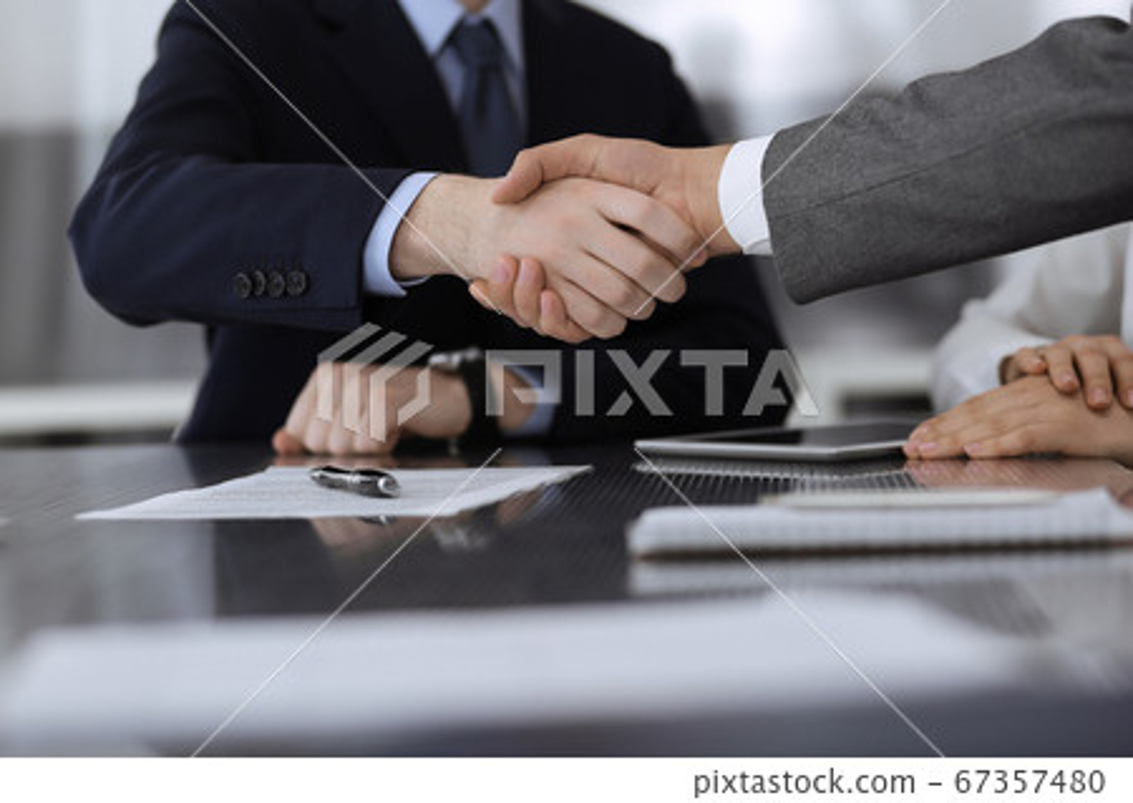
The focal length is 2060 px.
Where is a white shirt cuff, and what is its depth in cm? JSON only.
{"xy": [386, 235], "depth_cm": 149.0}
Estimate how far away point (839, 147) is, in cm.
135.0
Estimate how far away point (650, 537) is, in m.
0.976
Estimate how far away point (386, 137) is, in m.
1.804
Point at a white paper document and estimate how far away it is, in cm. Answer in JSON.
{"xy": [341, 502], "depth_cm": 117.0}
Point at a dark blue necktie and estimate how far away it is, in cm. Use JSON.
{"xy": [484, 101], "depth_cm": 185.6}
